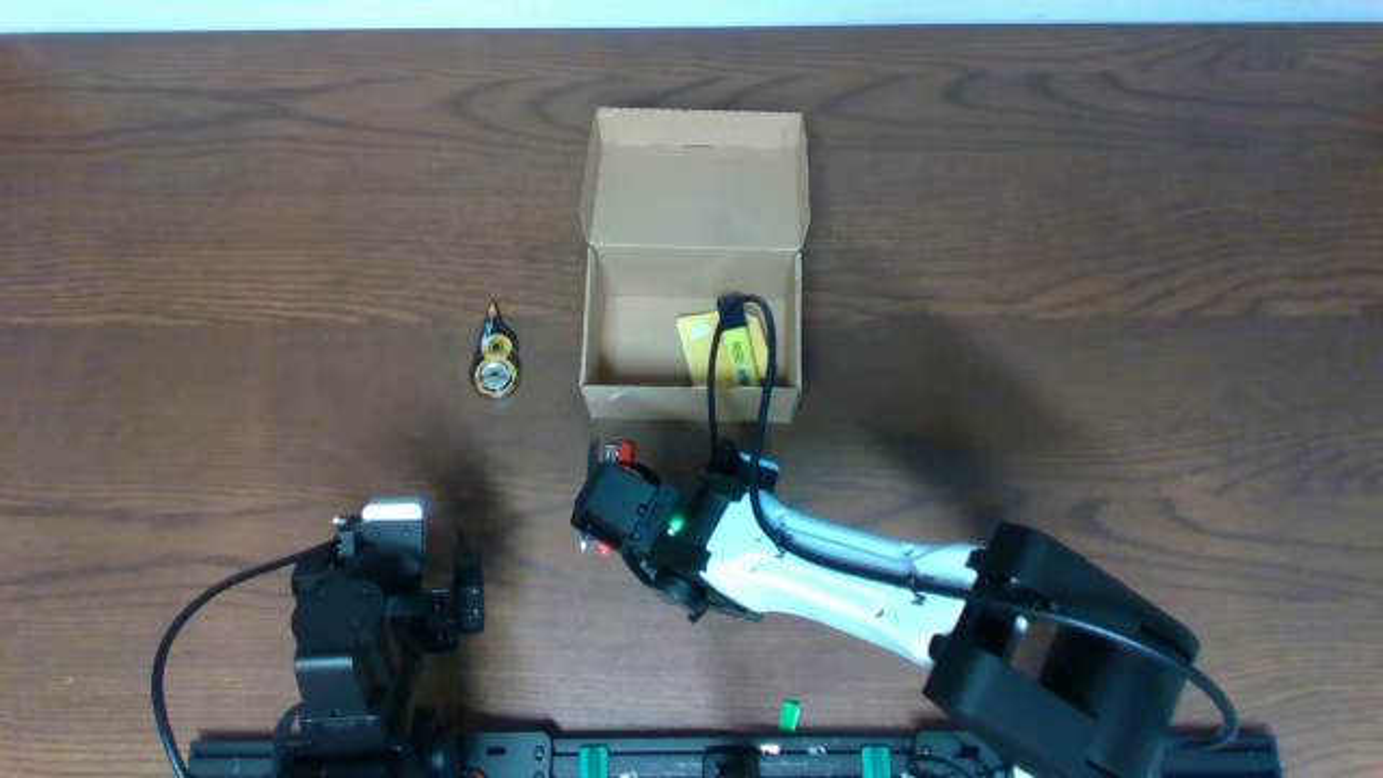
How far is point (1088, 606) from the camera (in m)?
0.452
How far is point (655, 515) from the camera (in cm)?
67.5
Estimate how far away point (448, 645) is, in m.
0.757
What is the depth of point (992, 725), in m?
0.428
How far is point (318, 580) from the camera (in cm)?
71.9
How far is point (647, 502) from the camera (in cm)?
67.8
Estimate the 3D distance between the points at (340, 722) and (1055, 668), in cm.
42.2
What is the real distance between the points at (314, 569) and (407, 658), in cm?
10.4
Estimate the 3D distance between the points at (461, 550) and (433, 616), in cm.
5.9
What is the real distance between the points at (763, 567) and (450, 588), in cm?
28.4
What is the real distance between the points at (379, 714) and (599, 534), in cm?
18.5
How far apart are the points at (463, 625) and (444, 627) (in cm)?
3.1
